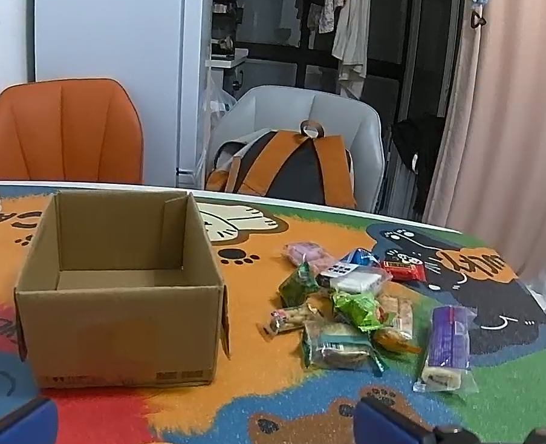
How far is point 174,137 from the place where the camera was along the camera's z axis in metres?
1.364

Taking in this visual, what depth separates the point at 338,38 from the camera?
8.683ft

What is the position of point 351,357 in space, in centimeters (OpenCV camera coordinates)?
(7.4, 12.3, 40.1)

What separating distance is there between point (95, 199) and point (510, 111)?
6.003 feet

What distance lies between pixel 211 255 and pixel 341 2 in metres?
2.579

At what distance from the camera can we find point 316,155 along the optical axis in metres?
1.103

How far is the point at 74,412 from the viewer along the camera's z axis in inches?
12.00

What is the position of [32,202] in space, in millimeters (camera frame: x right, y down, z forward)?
(-401, -43, 689)

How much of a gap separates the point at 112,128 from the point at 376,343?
1033 mm

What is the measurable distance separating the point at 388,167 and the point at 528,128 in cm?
72.6

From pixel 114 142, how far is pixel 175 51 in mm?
330

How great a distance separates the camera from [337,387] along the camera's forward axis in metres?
0.380

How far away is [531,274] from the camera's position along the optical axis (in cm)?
207.6

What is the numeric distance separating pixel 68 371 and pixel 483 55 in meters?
1.868

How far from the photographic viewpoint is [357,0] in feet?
8.277

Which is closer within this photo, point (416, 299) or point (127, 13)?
point (416, 299)

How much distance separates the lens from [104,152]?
1.226 metres

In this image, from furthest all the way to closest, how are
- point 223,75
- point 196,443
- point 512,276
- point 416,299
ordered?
point 223,75 > point 512,276 > point 416,299 > point 196,443

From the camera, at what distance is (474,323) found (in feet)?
1.694

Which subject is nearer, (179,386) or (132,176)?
(179,386)

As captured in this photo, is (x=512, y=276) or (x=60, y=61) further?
(x=60, y=61)

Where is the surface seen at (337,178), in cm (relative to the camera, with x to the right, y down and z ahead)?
(15.3, -10.3, 105.6)

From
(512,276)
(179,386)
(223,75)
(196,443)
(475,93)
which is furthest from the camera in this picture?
(223,75)
